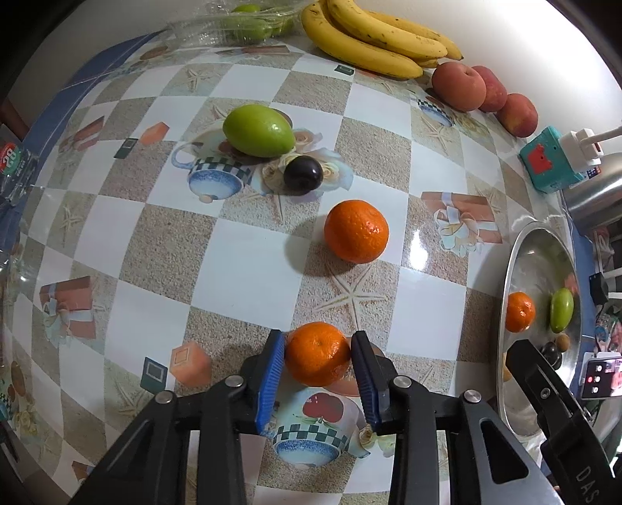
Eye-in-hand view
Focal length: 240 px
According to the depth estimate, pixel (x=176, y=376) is 12.7 cm from the camera.
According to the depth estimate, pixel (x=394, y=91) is 19.8 cm from the camera.
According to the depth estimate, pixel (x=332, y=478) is 12.7 cm from the camera.
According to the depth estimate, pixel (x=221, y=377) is 13.2 cm from the camera.
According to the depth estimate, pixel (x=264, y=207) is 15.7 cm from the camera.
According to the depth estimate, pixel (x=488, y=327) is 16.7 cm from the camera.
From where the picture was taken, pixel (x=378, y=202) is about 16.9 cm away.
